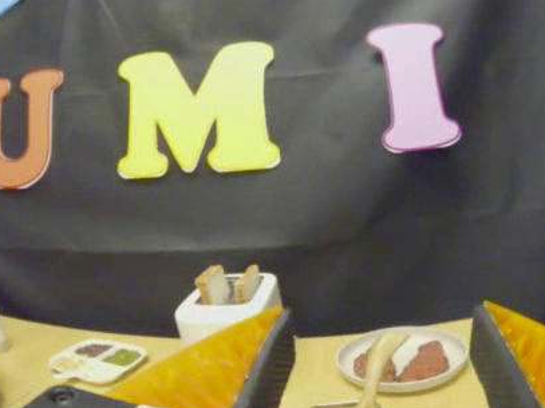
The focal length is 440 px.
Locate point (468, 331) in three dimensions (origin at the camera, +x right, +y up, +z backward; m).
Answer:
(0.341, -0.279, -0.704)

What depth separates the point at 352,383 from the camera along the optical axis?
1.939 feet

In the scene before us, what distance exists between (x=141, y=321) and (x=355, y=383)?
533 mm

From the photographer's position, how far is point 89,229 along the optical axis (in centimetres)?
90.9

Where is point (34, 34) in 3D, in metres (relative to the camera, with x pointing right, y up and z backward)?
(-0.614, 0.423, -0.861)

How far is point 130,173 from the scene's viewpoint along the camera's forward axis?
0.905 m

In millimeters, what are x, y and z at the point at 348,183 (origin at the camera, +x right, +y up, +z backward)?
(152, 45, -851)

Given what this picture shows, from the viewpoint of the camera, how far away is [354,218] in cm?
85.3

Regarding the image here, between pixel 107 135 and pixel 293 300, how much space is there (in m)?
0.562

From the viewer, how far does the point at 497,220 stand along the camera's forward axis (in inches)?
32.43

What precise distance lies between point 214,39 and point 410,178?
0.547 metres

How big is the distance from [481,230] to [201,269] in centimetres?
59.7

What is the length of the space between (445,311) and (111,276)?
73.0 centimetres

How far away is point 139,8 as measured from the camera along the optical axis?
2.879 ft

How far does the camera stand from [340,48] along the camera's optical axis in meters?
0.850

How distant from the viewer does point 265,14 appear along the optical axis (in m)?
0.874

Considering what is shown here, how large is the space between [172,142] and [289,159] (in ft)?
0.845

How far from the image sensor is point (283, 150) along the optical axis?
877 millimetres
